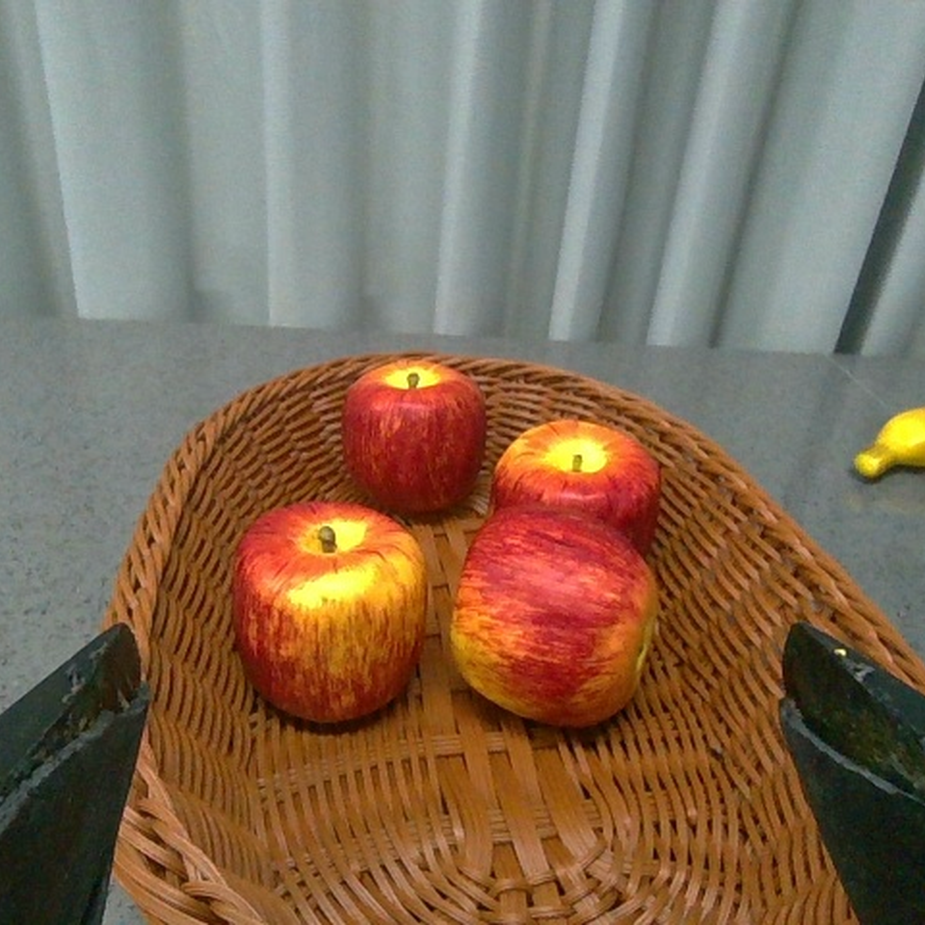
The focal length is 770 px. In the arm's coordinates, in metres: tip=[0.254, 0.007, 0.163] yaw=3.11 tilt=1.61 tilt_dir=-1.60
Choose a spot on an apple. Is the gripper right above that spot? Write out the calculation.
Apple: pixel (330, 577)
Where the gripper would land: below the picture
Error right in the picture ~ -0.021 m
Error up in the picture ~ 0.116 m
Picture right, in the arm's axes = (cos(yaw), sin(yaw)) = (cos(3.11), sin(3.11)) = (-1.000, 0.032)
Picture up, in the arm's axes = (-sin(yaw), cos(yaw)) = (-0.032, -1.000)
Move = error right * picture right + error up * picture up = -0.021 * (-1.000, 0.032) + 0.116 * (-0.032, -1.000) = (0.017, -0.117) m
New position = tip + move = (0.254, 0.007) + (0.017, -0.117) = (0.271, -0.110) m
Distance to move = sqrt(0.017**2 + (-0.117)**2) = 0.118 m
Lined up (within 0.02 m)? 0.118 >= 0.02, so no
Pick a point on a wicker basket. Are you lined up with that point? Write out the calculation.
Wicker basket: pixel (442, 810)
Where the gripper would land: below the picture
Error right in the picture ~ 0.016 m
Error up in the picture ~ 0.083 m
Picture right, in the arm's axes = (cos(yaw), sin(yaw)) = (cos(3.11), sin(3.11)) = (-1.000, 0.032)
Picture up, in the arm's axes = (-sin(yaw), cos(yaw)) = (-0.032, -1.000)
Move = error right * picture right + error up * picture up = 0.016 * (-1.000, 0.032) + 0.083 * (-0.032, -1.000) = (-0.019, -0.082) m
New position = tip + move = (0.254, 0.007) + (-0.019, -0.082) = (0.235, -0.075) m
Distance to move = sqrt((-0.019)**2 + (-0.082)**2) = 0.084 m
Lined up (within 0.02 m)? 0.084 >= 0.02, so no
